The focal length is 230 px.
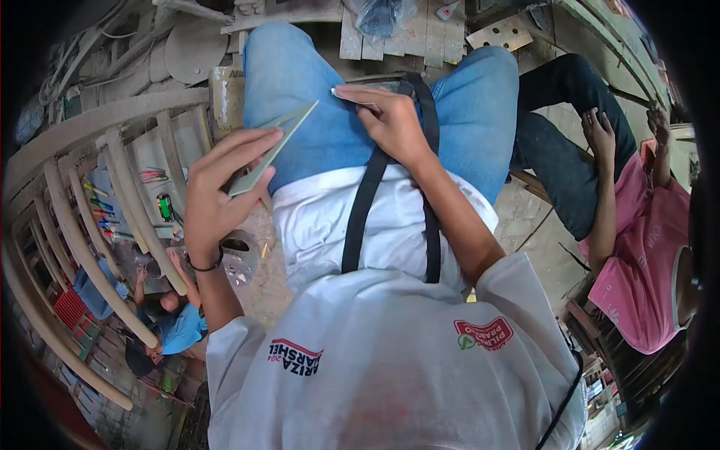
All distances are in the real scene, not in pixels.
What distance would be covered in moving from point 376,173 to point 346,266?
4.93 inches

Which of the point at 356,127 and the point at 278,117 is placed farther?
the point at 356,127

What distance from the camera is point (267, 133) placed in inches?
7.30

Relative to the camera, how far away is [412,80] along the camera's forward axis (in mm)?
339

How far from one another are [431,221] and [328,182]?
5.73 inches

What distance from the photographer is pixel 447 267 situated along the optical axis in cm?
29.8

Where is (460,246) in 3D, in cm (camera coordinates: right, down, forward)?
(14.1, 2.0, 28.8)

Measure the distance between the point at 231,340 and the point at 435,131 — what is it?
1.337 feet

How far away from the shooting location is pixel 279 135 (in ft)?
0.634

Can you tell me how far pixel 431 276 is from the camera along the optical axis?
0.289 metres

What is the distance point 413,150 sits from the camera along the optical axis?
0.830 ft

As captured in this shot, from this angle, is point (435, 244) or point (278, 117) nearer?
point (278, 117)

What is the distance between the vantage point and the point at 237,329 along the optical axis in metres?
0.265

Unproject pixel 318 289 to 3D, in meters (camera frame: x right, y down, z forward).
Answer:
(-0.043, 0.068, 0.263)

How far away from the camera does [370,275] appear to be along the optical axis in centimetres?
27.1

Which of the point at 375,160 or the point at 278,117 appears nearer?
the point at 278,117

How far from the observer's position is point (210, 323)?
259 millimetres

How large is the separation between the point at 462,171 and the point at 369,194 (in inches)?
5.54

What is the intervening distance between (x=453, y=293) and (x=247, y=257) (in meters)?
0.961

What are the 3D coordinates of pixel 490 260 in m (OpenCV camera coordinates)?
(0.184, 0.040, 0.275)

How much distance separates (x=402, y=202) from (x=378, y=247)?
0.061m
